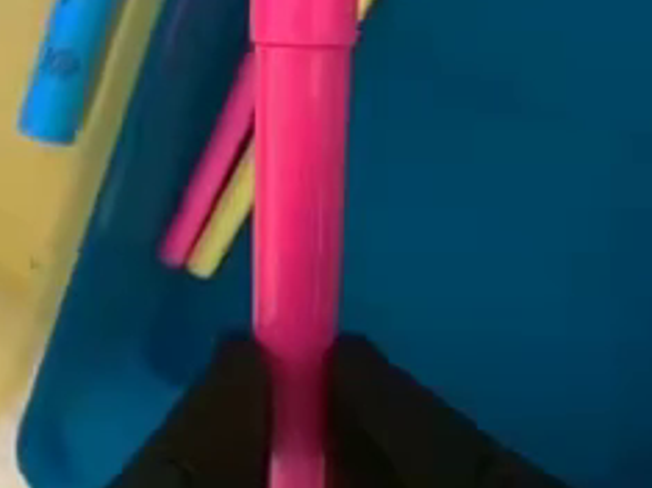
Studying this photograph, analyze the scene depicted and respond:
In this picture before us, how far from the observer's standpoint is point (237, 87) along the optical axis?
0.254 meters

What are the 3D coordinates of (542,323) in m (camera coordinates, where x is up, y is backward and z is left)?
(-0.023, -0.270, -0.061)

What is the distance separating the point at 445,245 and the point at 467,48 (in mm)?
56

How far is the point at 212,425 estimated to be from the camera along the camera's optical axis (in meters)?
0.079

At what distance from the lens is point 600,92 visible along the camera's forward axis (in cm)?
24.9

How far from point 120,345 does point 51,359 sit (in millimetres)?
50

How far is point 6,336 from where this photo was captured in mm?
296

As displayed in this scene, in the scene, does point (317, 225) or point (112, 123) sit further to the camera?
point (112, 123)

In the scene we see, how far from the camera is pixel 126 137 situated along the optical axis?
21.4 centimetres

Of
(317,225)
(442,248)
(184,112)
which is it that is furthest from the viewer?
(442,248)

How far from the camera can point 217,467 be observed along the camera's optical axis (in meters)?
0.071

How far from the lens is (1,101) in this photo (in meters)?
0.268

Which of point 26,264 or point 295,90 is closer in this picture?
point 295,90

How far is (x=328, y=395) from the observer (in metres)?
0.093

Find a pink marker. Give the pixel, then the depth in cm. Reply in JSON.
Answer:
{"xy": [301, 137], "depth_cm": 9.4}

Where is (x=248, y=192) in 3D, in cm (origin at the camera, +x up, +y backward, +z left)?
(1.5, -26.2, 2.3)

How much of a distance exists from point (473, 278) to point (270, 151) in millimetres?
181

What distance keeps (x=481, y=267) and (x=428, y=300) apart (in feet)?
0.060
